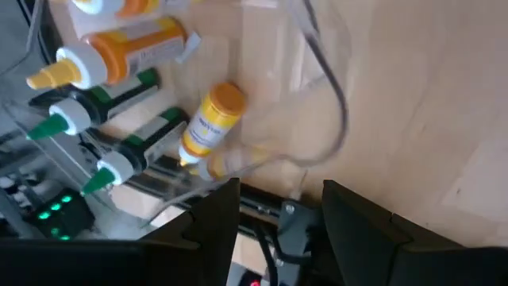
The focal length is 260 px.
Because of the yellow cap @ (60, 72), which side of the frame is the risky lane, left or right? Left.
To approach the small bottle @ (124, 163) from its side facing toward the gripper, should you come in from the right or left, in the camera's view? Right.
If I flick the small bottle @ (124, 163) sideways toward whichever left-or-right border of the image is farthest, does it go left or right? Right.
